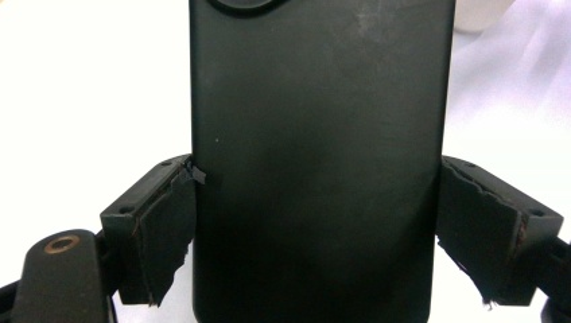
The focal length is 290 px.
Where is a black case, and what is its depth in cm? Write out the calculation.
Position in the image: (319, 72)
Opposite edges: (195, 161), (439, 161)
Size in the image = 439 - 195 = 244 px
Physical size: about 7.6 cm
Depth = focal length * physical size / size in the image = 290 * 7.6 / 244 = 9.0 cm
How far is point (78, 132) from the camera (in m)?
0.21
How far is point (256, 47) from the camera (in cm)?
8.8
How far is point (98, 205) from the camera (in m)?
0.19
